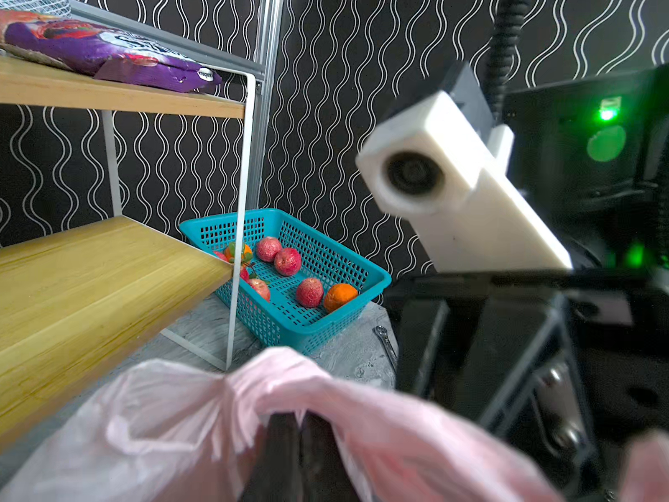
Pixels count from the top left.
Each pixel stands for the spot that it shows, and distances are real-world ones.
Euclidean distance the point at [317, 190] to the point at [294, 469] - 66.0 cm
Euclidean the point at [367, 280]–the point at [151, 174] - 46.9 cm
depth excess of the point at [616, 148] over the point at [518, 411] - 4.4 cm
farther one between the point at [294, 469] and the point at [367, 280] - The point at [367, 280]
line length the point at [616, 148] to the point at [513, 362] - 11.4 cm
the point at [317, 190] distance to camera - 69.3 cm
